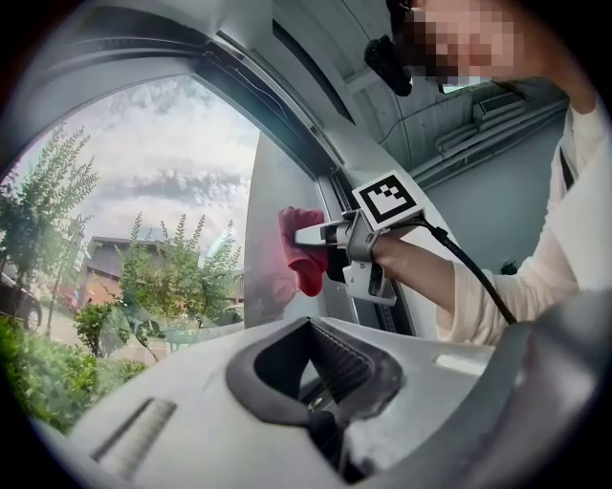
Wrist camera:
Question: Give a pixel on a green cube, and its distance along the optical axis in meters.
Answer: I can't tell, because I don't see any green cube.

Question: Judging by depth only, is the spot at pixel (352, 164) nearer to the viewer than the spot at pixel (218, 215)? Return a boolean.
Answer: true

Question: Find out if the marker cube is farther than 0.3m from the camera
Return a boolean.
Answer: false

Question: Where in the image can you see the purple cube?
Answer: I don't see the purple cube anywhere in the frame.

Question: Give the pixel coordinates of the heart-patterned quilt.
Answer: I can't find the heart-patterned quilt in this picture.

